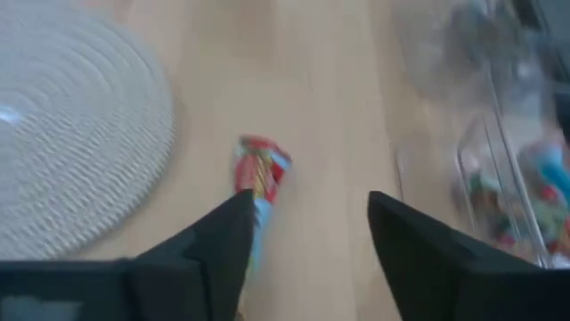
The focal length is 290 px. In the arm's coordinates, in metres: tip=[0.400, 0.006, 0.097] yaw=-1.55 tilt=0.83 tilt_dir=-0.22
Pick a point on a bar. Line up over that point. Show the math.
Bar: at (258, 174)
Spot straight below the gripper: (261, 248)
Error right in the image ≈ -0.007 m
Error up in the image ≈ 0.048 m
Image right, in the arm's axes = (cos(yaw), sin(yaw)) = (cos(-1.55), sin(-1.55)) = (0.021, -1.000)
Image up, in the arm's axes = (-sin(yaw), cos(yaw)) = (1.000, 0.021)
Move = error right × image right + error up × image up = -0.007 × (0.021, -1.000) + 0.048 × (1.000, 0.021) = (0.048, 0.008) m
Target = tip + move = (0.400, 0.006) + (0.048, 0.008) = (0.448, 0.014) m
Distance to move = √(0.048² + 0.008²) = 0.049 m
Lined up before the move (within 0.02 m)? 0.049 ≥ 0.02, so no
